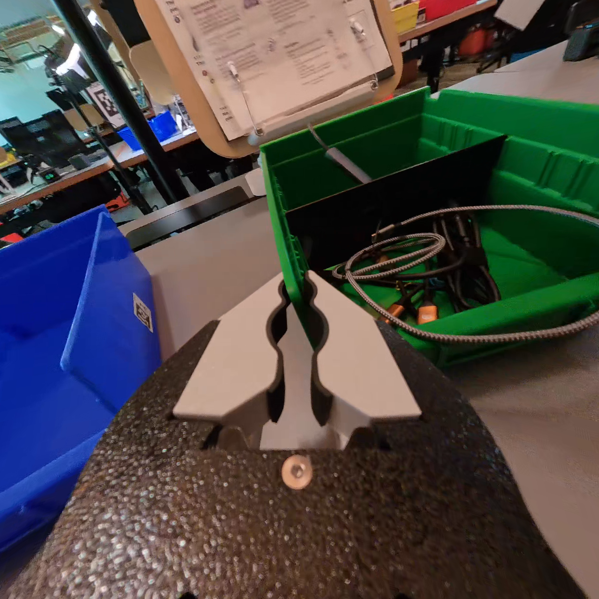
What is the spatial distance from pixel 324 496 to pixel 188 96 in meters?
0.46

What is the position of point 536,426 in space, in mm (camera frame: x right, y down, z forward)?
(131, 70, 139)

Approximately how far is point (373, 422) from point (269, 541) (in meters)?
0.03

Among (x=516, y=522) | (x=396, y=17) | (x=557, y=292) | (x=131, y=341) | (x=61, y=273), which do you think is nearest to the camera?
(x=516, y=522)

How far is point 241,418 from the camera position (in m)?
0.07

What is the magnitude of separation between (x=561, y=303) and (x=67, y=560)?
0.19 m

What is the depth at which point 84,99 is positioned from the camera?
2524 mm

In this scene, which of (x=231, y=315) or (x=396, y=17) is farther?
(x=396, y=17)

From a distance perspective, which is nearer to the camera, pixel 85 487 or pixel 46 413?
pixel 85 487

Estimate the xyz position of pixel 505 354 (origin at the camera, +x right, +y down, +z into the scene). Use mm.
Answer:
(138, 37, 168)

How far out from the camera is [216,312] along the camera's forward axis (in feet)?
0.91

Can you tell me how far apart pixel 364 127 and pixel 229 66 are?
8.09 inches

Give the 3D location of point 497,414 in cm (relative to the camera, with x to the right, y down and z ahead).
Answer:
(11.6, 6.7, 14.7)

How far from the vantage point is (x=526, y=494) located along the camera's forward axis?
122mm

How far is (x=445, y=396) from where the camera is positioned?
6.9 centimetres

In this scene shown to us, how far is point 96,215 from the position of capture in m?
0.31

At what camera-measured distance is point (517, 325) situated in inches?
5.07

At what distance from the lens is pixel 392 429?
0.06 m

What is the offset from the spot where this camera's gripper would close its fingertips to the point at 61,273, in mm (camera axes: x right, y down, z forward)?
(-304, -19, 169)

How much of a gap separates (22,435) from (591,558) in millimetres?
388

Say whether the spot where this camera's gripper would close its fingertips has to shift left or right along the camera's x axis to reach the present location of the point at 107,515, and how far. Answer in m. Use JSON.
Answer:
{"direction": "left", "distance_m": 0.035}

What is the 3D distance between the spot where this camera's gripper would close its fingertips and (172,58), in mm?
385

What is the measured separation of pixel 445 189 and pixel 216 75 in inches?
13.32

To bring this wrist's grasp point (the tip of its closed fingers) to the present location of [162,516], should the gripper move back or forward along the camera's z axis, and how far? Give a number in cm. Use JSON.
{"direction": "back", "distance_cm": 10.9}

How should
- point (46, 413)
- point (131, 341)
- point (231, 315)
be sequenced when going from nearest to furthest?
point (231, 315) → point (131, 341) → point (46, 413)

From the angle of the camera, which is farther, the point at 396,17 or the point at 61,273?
the point at 396,17

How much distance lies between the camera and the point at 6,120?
245.9 cm
